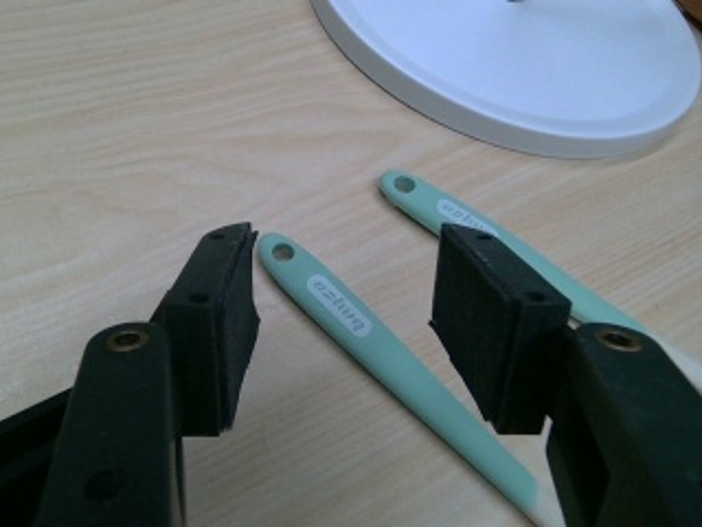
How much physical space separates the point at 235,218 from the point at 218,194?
1.2 cm

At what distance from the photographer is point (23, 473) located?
0.06 meters

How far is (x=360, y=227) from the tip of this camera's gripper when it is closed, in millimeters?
63

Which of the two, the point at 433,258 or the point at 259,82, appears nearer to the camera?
the point at 433,258

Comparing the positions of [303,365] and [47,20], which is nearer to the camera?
[303,365]

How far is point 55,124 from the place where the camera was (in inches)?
6.36

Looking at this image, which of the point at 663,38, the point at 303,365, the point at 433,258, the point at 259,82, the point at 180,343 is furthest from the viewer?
the point at 663,38

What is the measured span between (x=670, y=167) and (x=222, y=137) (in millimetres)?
200

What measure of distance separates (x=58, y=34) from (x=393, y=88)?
139 mm

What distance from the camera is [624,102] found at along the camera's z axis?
227mm

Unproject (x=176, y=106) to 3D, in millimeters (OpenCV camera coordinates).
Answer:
(-67, -60, 178)

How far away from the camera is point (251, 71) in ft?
0.65

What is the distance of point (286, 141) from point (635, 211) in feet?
0.48

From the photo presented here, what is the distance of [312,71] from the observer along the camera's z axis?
205 millimetres

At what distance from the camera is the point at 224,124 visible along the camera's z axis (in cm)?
17.9

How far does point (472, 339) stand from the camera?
9.5 cm

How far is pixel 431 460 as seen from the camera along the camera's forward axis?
136mm

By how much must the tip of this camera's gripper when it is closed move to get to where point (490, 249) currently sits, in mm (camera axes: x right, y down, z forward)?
(31, 2, -11)

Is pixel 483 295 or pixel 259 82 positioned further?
pixel 259 82

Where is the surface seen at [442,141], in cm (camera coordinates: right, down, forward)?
(3.7, -5.1, 20.1)

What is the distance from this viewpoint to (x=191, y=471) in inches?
4.70

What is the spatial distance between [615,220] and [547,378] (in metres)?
0.14

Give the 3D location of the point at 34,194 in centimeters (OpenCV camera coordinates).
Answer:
(-10.3, -2.2, 14.6)

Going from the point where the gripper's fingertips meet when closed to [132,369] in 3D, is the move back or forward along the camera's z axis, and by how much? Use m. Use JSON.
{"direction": "back", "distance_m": 0.044}

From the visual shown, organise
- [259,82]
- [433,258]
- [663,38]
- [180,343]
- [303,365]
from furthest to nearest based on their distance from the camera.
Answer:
[663,38], [259,82], [433,258], [303,365], [180,343]

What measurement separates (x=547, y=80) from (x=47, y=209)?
21.1 cm

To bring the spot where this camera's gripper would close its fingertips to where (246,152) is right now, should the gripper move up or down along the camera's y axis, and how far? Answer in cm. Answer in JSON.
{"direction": "up", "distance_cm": 3.7}
